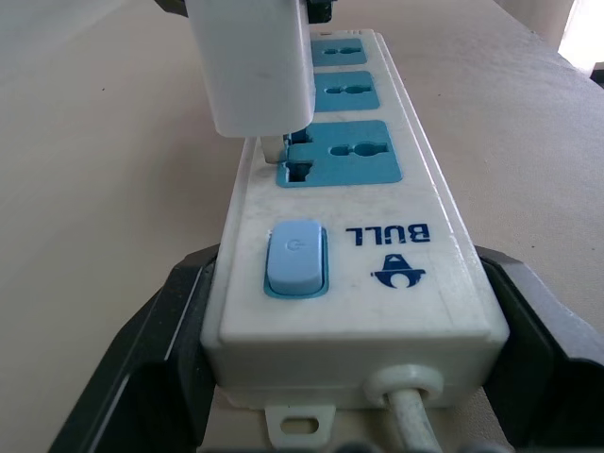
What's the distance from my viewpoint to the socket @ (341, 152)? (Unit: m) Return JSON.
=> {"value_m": 0.110}
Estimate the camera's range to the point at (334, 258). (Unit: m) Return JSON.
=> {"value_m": 0.078}
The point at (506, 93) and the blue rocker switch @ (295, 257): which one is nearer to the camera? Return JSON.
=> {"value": "blue rocker switch @ (295, 257)"}
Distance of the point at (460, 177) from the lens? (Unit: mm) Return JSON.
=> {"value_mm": 142}
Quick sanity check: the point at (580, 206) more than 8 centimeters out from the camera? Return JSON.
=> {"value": true}
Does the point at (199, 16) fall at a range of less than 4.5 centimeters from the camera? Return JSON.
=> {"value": false}
